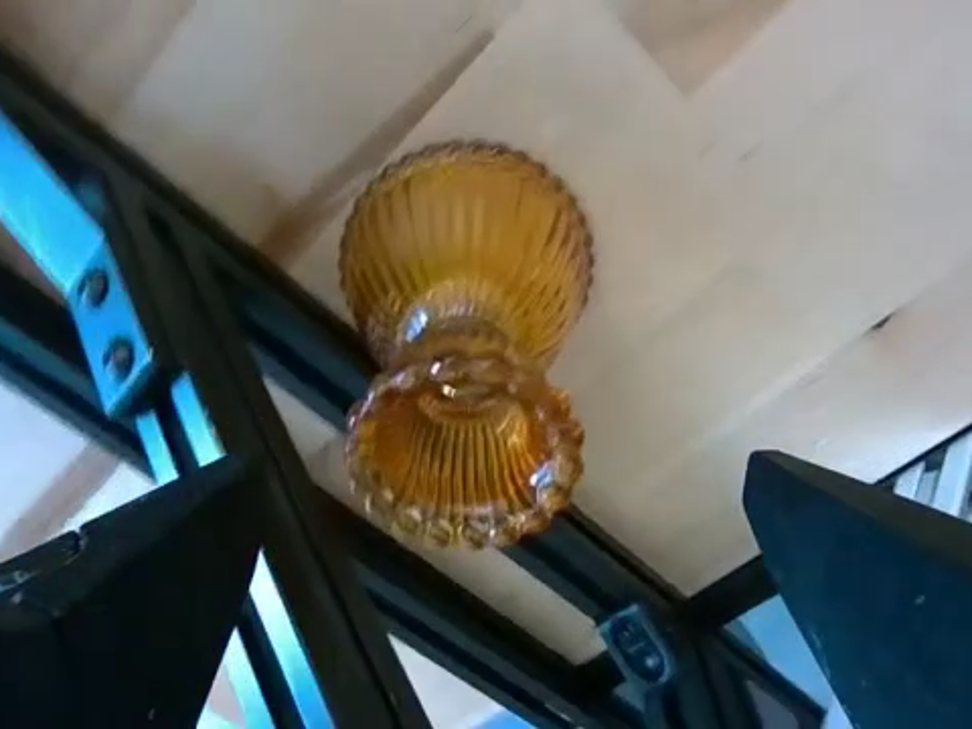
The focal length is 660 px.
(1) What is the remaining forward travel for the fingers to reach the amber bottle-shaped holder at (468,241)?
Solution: 2.5 inches
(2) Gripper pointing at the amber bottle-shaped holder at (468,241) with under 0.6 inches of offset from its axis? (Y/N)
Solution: N
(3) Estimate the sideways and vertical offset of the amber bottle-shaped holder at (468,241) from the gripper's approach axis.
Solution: left by 0.2 inches, then up by 1.2 inches
